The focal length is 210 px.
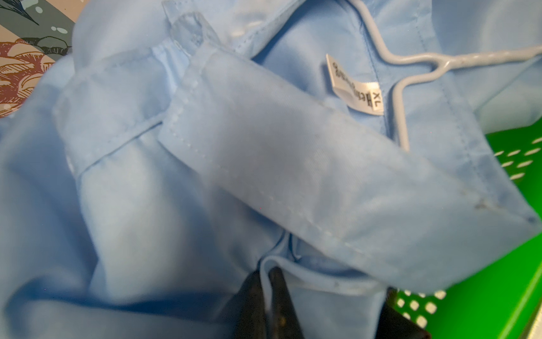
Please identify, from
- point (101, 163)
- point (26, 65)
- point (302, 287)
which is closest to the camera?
point (101, 163)

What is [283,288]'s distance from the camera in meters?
0.083

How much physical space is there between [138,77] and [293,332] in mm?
104

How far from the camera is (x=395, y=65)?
0.359 ft

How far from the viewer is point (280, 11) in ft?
0.311

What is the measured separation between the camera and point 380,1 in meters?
0.113

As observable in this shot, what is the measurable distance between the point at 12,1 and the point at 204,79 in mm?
590

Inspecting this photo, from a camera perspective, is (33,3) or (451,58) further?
(33,3)

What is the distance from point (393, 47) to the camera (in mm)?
113

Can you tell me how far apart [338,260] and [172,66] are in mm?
108

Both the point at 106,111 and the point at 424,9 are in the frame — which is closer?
the point at 106,111

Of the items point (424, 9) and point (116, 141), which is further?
point (424, 9)

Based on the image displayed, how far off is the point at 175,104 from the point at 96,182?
1.55 inches

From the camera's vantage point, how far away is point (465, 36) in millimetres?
108

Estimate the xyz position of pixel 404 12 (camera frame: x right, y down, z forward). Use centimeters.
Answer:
(7.1, -7.8, 11.3)

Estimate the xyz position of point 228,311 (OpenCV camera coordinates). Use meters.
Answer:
(-0.019, 0.058, 0.096)

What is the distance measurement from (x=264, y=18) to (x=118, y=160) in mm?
85

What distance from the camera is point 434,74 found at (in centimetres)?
10.5

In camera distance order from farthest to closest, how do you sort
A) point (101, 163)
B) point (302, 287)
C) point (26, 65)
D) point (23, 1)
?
point (26, 65) > point (23, 1) > point (302, 287) > point (101, 163)

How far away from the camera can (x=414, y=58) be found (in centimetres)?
10.8

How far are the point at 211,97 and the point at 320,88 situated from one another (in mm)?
50

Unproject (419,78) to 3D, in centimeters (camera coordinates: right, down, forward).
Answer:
(7.2, -4.2, 10.5)

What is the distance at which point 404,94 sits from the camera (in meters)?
0.106
